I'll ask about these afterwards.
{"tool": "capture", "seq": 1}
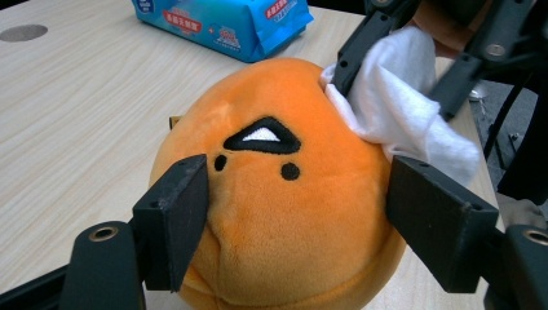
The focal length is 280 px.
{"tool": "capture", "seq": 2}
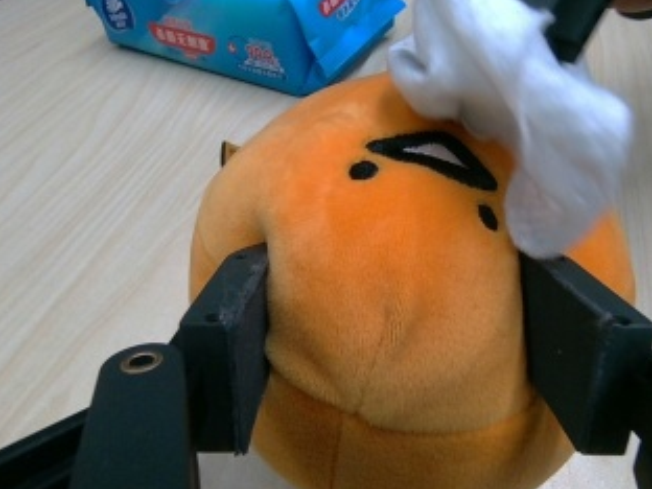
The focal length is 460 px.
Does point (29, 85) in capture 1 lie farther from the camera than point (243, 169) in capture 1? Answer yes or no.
Yes
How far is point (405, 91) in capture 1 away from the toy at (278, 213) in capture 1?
6.3 cm
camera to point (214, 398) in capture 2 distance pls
7.1 cm
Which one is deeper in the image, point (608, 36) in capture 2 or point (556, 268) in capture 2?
Point (608, 36) in capture 2
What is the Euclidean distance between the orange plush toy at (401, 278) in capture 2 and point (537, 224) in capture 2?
2.6 cm
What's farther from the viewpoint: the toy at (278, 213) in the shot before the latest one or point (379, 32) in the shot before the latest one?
Point (379, 32) in the shot before the latest one
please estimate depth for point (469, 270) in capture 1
6.5 cm
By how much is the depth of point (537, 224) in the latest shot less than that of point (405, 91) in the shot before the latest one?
2.3 cm
